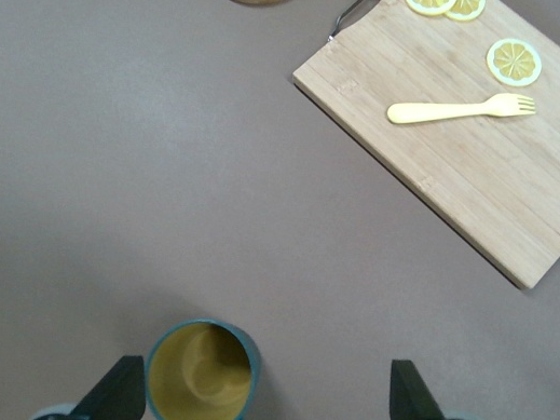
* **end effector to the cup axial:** 22.3 centimeters.
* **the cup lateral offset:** 7.7 centimeters to the left.
